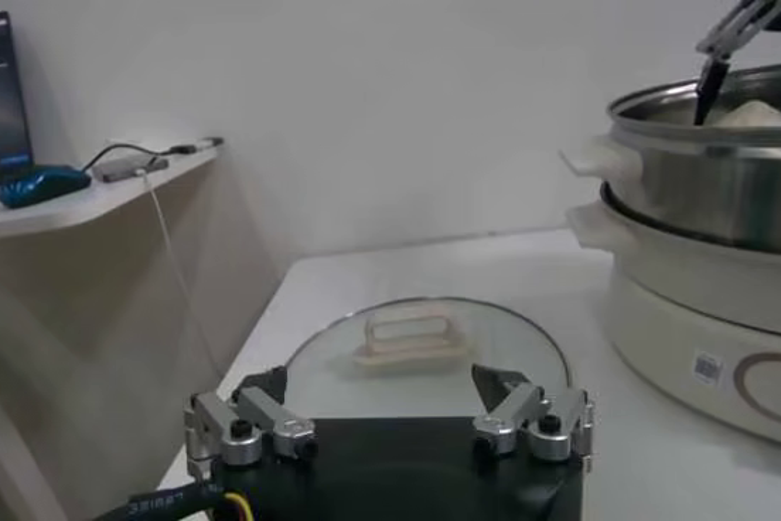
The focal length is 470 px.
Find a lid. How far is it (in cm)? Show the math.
Location: (382, 365)
Edges: (292, 359), (562, 354)
Span in the image = √((562 - 292)² + (359 - 354)²) = 270 px
True span ≈ 28.0 cm
Depth = focal length × true span / span in the image = 470 × 28.0 / 270 = 48.7 cm
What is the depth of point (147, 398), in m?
0.994
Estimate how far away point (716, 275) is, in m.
0.300
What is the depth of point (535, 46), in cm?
63.2
